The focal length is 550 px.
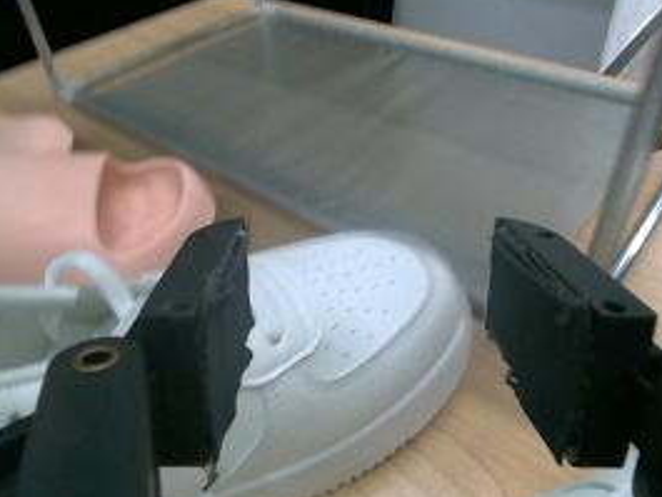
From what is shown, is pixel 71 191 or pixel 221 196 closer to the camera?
pixel 71 191

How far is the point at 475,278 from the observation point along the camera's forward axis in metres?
0.290

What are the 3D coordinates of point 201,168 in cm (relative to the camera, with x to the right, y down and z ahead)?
(-9.4, -5.8, 39.2)

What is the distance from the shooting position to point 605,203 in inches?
7.77

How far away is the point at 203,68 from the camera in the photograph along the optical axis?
0.519 m

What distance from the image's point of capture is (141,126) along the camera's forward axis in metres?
0.442

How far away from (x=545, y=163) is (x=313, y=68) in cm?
23.8

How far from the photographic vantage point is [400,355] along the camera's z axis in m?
0.204

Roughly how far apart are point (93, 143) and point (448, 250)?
0.983 ft

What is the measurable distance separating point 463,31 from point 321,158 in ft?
5.386

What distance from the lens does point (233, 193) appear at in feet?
1.206

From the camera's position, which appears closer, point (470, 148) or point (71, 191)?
point (71, 191)

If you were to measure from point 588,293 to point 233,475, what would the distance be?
0.147m

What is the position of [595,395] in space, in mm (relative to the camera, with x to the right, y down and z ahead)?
(36, 20, 74)

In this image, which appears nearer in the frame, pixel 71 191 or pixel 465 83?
pixel 71 191

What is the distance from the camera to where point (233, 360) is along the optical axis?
0.086 metres

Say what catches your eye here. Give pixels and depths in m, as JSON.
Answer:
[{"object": "inner sneaker", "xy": [345, 305], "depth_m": 0.207}]

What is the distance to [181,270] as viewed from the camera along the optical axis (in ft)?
0.270
